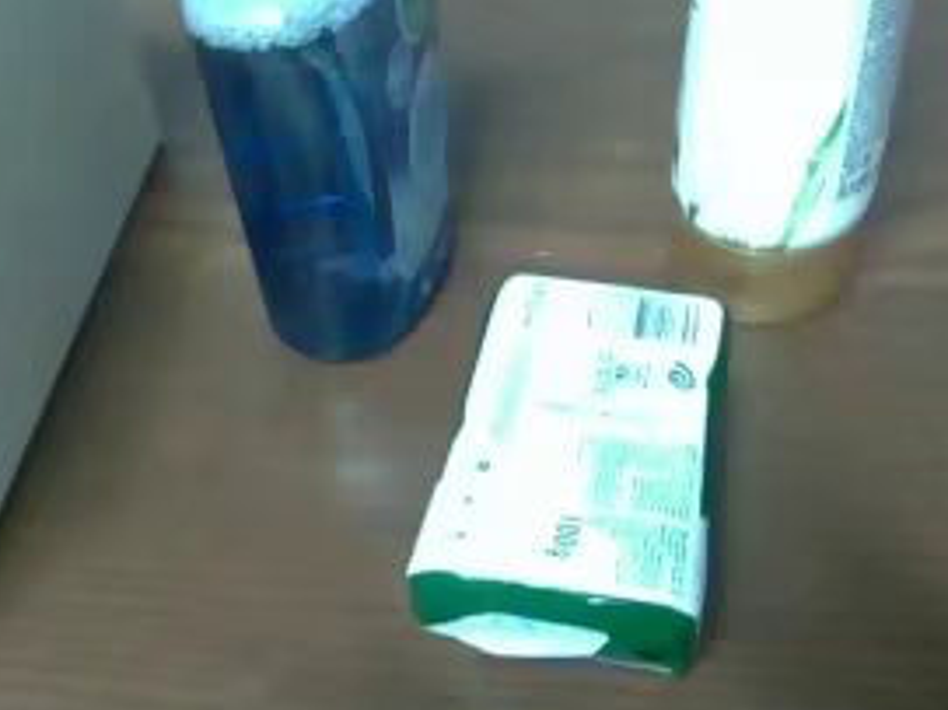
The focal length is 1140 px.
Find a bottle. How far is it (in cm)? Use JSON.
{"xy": [327, 120], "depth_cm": 23.6}
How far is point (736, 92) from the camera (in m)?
0.243
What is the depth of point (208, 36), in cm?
22.4
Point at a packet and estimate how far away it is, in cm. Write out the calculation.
Location: (578, 470)
Edges: (449, 456), (716, 490)
Size in the image = sqrt((716 - 449)^2 + (490 - 456)^2) = 269 px
True size: about 5.4 cm
Depth = focal length * true size / size in the image = 1140 * 5.4 / 269 = 22.9 cm
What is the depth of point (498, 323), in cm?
25.6
